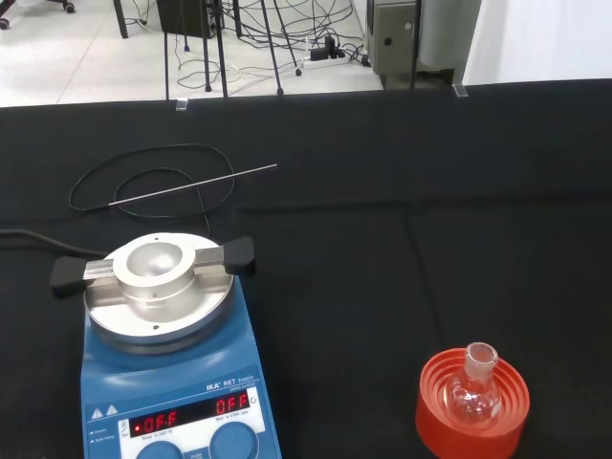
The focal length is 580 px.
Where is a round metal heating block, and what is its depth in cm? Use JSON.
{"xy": [163, 303], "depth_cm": 53.6}
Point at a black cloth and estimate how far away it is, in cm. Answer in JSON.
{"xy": [427, 222], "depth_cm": 77.4}
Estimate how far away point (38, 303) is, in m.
0.674
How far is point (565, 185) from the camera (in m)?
0.830
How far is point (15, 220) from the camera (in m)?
0.793
